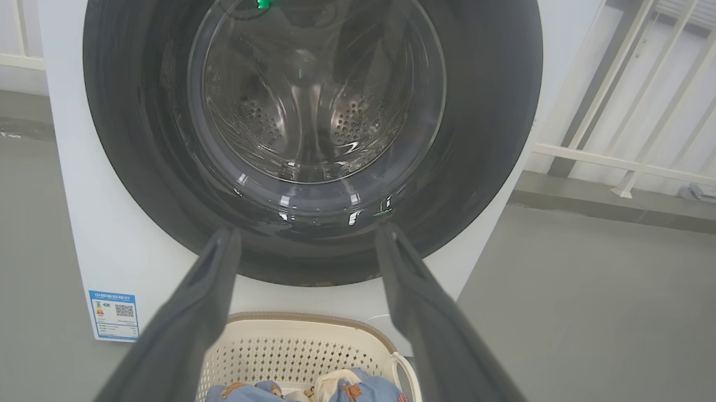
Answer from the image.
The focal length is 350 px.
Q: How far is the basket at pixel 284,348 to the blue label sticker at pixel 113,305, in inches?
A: 11.0 inches
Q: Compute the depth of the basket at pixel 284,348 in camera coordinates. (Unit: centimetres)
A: 57.1 centimetres
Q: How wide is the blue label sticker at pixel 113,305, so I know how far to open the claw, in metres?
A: 0.069 metres
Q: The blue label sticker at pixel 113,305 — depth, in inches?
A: 21.4 inches
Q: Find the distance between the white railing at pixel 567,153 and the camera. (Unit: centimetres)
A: 153.0 centimetres
